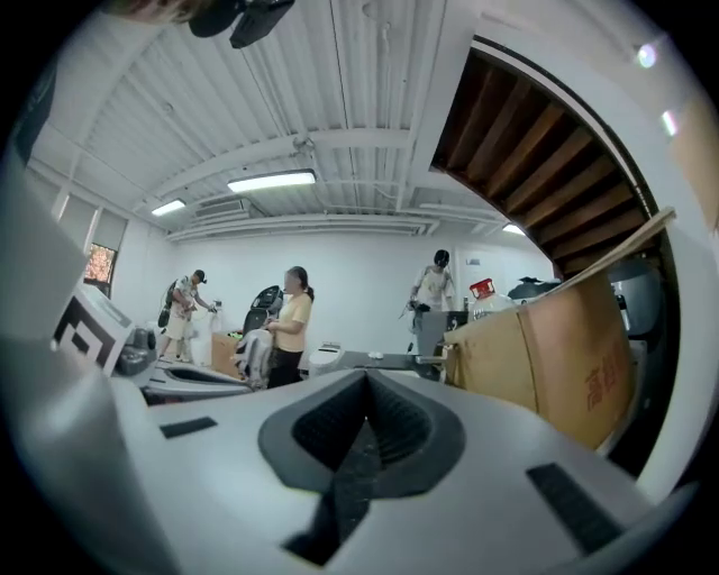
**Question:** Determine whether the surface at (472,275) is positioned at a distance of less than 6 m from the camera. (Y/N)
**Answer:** Y

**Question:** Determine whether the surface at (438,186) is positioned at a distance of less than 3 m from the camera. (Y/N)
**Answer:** Y

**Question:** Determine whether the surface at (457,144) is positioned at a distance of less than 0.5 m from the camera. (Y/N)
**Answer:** N

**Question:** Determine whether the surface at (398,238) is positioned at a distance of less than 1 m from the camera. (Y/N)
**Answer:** N

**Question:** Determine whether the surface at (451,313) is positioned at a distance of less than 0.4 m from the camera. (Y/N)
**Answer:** N

